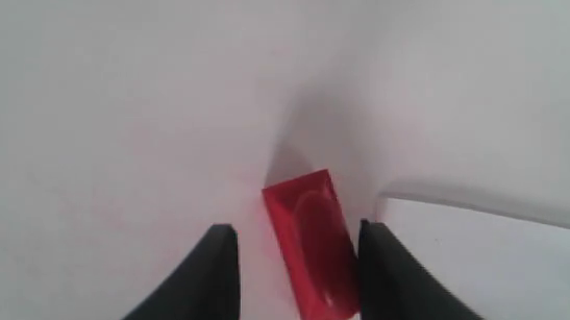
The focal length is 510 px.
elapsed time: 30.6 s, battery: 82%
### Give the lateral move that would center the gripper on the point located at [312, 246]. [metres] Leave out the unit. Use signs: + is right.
+0.004

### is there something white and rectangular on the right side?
yes, there is

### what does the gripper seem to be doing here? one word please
grasping

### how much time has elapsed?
30.6 seconds have elapsed.

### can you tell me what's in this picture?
a red block-like object sits between two dark gripper fingers on a whitish surface, with a white rectangular object off to the right.

